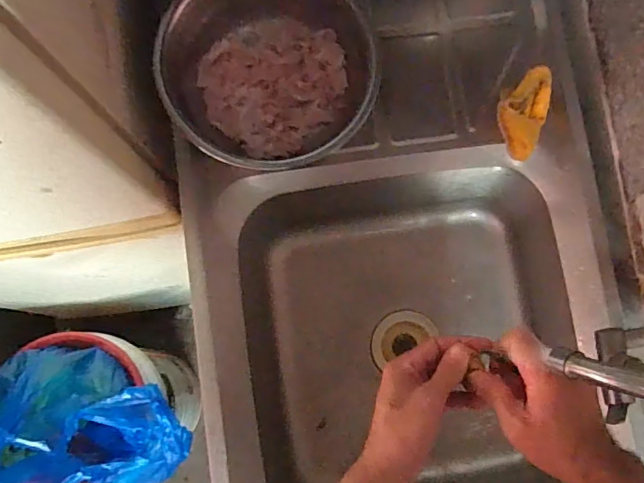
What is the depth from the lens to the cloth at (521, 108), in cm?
58.5
